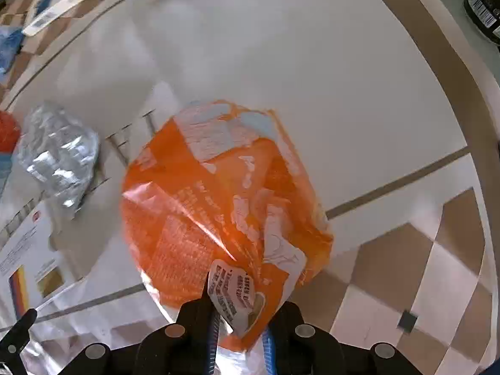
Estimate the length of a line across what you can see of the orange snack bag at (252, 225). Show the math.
Actual span ~ 7.7 cm
Endpoints: (142, 278), (316, 195)
Span in the image = sqrt((316 - 142)**2 + (278 - 195)**2) = 193 px
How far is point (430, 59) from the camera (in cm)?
10.6
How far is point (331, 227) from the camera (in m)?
0.12
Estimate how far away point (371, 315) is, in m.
0.12
